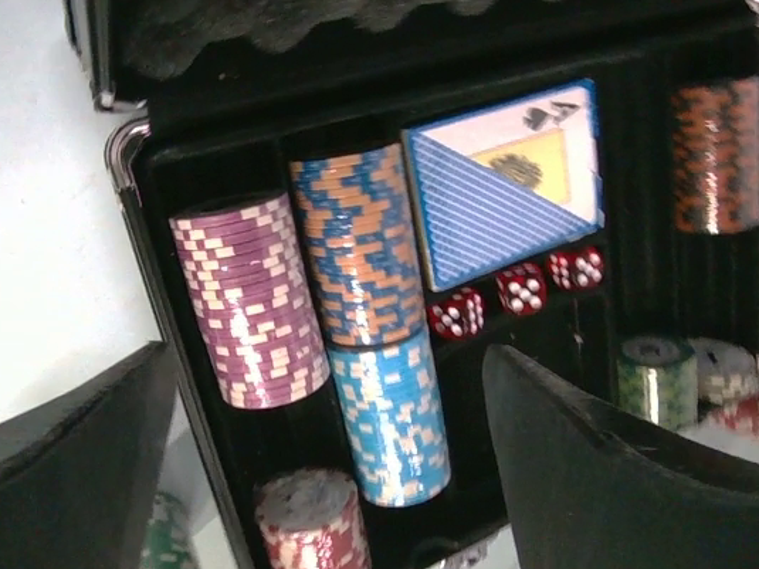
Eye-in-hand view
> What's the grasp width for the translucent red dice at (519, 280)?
2.0 cm
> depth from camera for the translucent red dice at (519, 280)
26.1 cm
